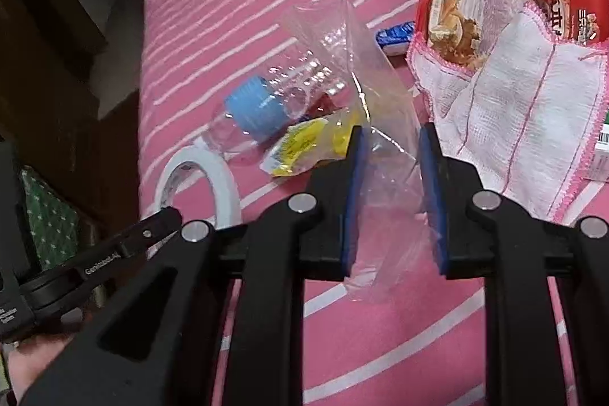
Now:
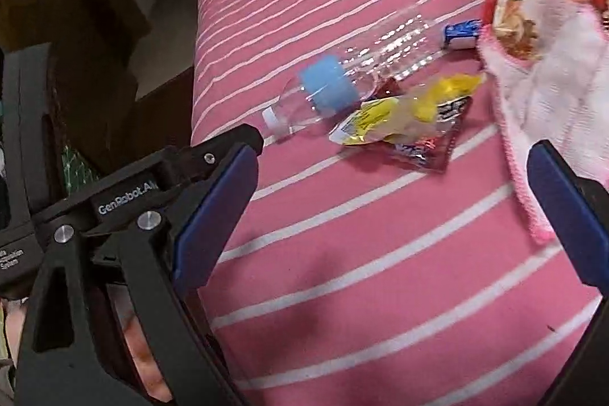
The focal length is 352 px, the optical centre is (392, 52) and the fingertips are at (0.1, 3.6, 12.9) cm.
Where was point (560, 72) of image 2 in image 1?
[502, 84]
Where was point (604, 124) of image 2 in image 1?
[554, 142]
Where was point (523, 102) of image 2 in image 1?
[464, 116]
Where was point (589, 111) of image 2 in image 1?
[537, 128]
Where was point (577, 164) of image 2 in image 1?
[525, 188]
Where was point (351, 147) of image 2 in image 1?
[279, 178]
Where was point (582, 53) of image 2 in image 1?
[526, 61]
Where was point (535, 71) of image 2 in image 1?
[474, 82]
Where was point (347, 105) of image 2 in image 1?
[278, 128]
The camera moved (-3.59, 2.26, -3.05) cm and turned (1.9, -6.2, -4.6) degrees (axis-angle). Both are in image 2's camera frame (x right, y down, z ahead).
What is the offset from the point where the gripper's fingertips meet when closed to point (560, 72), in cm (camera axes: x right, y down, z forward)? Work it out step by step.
Match in image 1: (502, 84)
Lens distortion: noticeable, but triangulation still works here
With the camera's turn undone = (502, 84) rotated by (-1.9, 6.2, 4.6) degrees = (542, 108)
Parallax in y = 108 − 72 = 36 px
Pixels from centre = 108 − 52 = 56 px
Depth = (focal length × move down − pixels from centre × move ahead) ÷ parallax = (352 × 2.26 − 56 × (-3.05)) ÷ 36 = (795.52 − (-170.8)) ÷ 36 = 966.32 ÷ 36 = 26.8 cm
Right of the camera ≈ 13.9 cm
Down from the camera ≈ 1.7 cm
From the fingertips = (right, down, depth) − fingertips = (13.9, 1.7, 26.8) − (0.1, 3.6, 12.9) = (13.8, -1.9, 13.9) cm
Between the fingers? no
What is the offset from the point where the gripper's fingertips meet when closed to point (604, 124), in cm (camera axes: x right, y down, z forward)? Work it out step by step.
Match in image 1: (554, 142)
Lens distortion: noticeable, but triangulation still works here
With the camera's turn undone = (554, 142) rotated by (-1.9, 6.2, 4.6) degrees = (596, 175)
Parallax in y = 175 − 124 = 51 px
Pixels from centre = 175 − 52 = 123 px
Depth = (focal length × move down − pixels from centre × move ahead) ÷ parallax = (352 × 2.26 − 123 × (-3.05)) ÷ 51 = (795.52 − (-375.15)) ÷ 51 = 1170.67 ÷ 51 = 23.0 cm
Right of the camera ≈ 16.2 cm
Down from the camera ≈ 5.5 cm
From the fingertips = (right, down, depth) − fingertips = (16.2, 5.5, 23.0) − (0.1, 3.6, 12.9) = (16.1, 1.9, 10.1) cm
Between the fingers? no
